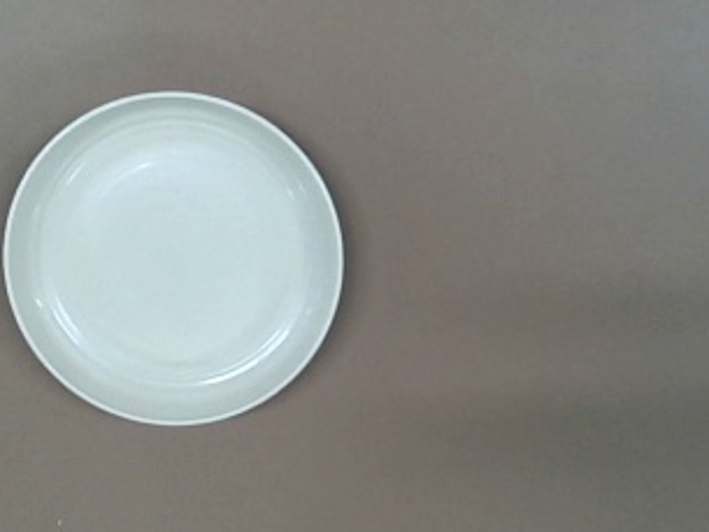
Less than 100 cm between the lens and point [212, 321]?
yep

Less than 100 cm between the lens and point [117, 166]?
yep

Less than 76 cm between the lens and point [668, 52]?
yep

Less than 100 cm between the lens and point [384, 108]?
yep

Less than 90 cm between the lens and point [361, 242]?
yep

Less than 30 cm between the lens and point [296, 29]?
nope

